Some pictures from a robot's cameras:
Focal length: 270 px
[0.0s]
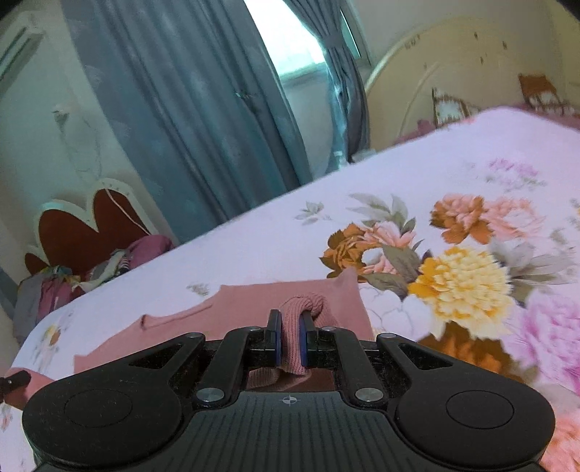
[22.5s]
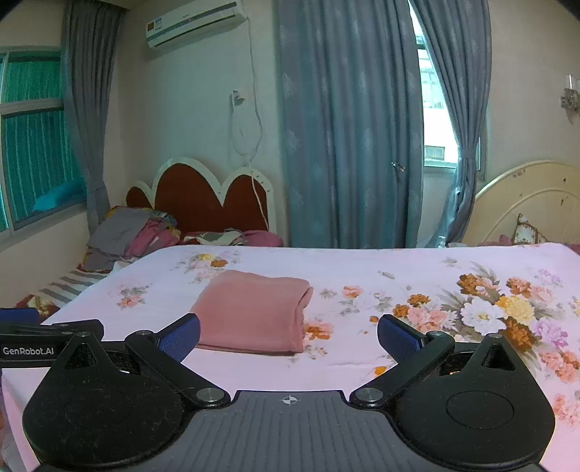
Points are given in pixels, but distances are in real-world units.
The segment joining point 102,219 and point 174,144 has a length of 866 millimetres.
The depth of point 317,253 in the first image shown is 376 millimetres.
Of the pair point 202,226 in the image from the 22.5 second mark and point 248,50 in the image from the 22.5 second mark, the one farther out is point 202,226 in the image from the 22.5 second mark.
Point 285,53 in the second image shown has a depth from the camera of 1338 millimetres.
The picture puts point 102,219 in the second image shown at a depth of 1820 millimetres.
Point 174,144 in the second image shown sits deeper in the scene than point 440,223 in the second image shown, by 287 millimetres.
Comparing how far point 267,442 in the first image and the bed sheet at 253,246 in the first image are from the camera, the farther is the bed sheet at 253,246 in the first image.
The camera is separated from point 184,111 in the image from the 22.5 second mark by 1706 millimetres.
